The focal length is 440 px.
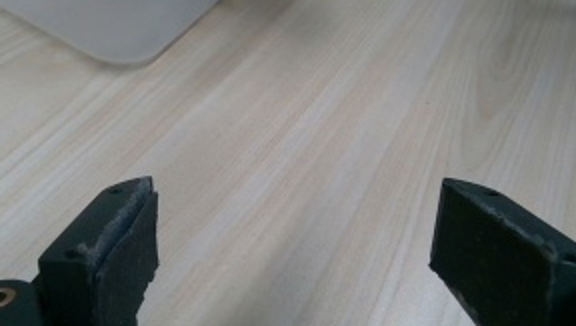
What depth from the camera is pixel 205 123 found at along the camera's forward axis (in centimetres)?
18.7

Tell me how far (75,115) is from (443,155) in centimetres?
16.6

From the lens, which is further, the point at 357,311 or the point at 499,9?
the point at 499,9

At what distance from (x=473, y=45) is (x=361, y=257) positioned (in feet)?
0.581

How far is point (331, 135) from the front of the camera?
0.202 m

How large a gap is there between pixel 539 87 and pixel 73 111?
0.839ft

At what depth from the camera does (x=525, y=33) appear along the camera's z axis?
30.4cm

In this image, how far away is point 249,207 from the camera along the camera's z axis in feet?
0.551

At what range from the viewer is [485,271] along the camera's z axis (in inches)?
3.31

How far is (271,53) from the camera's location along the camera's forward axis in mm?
225

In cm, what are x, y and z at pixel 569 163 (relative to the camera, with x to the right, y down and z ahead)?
(14.4, 0.0, 23.3)

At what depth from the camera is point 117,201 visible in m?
0.076

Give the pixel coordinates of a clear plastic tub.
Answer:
[125, 1]

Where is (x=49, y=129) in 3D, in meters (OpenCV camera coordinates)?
(-0.094, -0.013, 0.164)

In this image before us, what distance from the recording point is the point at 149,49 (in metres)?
0.186

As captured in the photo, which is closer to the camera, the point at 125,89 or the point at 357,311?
the point at 357,311

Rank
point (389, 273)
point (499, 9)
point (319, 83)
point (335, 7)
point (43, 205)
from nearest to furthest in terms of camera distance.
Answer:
point (43, 205) < point (389, 273) < point (319, 83) < point (335, 7) < point (499, 9)
